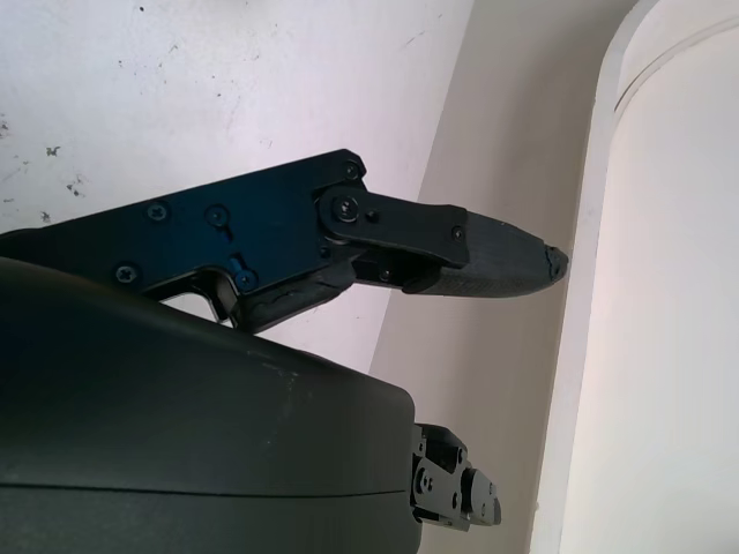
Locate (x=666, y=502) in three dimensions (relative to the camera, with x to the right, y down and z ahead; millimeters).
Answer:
(428, 334, 668)

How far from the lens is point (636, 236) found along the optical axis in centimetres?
84.9

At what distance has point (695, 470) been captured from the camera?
674 millimetres

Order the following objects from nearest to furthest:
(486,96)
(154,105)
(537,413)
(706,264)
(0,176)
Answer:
(0,176), (154,105), (537,413), (706,264), (486,96)

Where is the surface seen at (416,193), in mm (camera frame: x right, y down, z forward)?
(62, -142, 758)

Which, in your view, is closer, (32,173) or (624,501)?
(32,173)

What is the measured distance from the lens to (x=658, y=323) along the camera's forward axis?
0.775m

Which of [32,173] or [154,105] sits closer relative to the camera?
[32,173]

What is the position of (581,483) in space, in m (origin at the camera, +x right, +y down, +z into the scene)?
(0.317, 0.321, 0.705)

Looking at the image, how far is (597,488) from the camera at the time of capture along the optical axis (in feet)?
2.291

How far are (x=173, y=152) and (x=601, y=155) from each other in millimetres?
670

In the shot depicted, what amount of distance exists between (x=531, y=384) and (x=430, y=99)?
472 mm

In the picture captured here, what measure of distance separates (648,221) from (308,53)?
74.0cm

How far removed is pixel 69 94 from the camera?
0.692 feet

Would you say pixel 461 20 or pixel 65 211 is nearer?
pixel 65 211

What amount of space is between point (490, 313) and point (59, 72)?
0.615 meters

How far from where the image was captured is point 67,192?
8.60 inches

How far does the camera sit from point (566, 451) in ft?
1.824

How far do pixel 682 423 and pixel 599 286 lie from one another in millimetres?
256

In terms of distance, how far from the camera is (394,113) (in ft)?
1.963

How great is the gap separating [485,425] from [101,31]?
24.32 inches

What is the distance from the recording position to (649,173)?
0.889 meters

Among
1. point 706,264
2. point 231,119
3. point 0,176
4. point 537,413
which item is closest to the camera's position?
point 0,176
